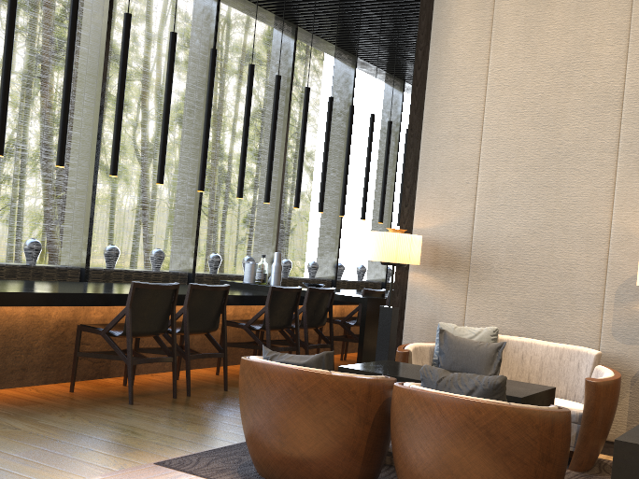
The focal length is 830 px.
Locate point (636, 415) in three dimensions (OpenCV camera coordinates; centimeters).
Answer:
(203, 112, 519)

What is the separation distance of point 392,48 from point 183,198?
3.78 m

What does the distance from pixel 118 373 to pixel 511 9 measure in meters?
4.07

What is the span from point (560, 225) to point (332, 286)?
629cm

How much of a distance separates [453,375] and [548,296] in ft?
7.72

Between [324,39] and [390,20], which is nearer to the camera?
[390,20]

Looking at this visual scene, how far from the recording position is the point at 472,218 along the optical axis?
19.3ft

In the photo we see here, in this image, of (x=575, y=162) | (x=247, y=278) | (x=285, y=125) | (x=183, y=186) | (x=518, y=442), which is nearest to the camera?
(x=518, y=442)

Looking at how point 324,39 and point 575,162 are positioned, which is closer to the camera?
point 575,162

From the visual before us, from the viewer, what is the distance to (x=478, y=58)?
5.94 metres

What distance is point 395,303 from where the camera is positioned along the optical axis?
20.2 feet

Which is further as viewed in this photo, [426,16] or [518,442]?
[426,16]

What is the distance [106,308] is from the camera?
6458 mm

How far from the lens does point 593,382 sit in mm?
4663

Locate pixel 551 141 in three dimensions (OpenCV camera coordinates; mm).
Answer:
(1583, -668, 5606)

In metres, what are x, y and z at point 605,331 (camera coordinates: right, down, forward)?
(1.87, 0.60, 5.33)

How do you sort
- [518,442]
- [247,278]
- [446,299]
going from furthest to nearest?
[247,278], [446,299], [518,442]

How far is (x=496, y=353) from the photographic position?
17.2 feet

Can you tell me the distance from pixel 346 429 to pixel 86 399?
254cm

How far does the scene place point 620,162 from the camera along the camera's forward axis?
17.6 feet

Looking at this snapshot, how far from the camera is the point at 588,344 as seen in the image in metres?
5.38

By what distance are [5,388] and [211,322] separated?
1532 millimetres

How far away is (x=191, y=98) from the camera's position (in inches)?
353
